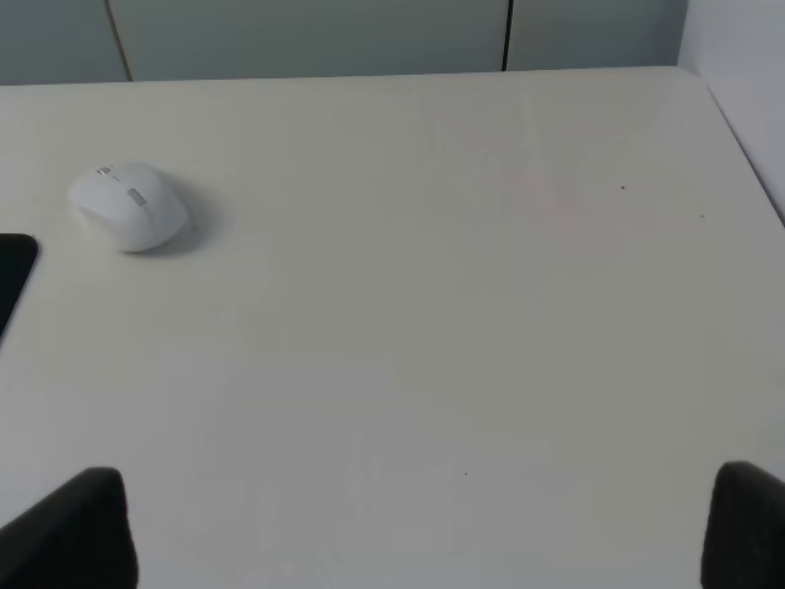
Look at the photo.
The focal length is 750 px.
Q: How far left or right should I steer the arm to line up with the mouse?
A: 6.5 in left
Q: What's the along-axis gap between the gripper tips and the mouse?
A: 14.9 in
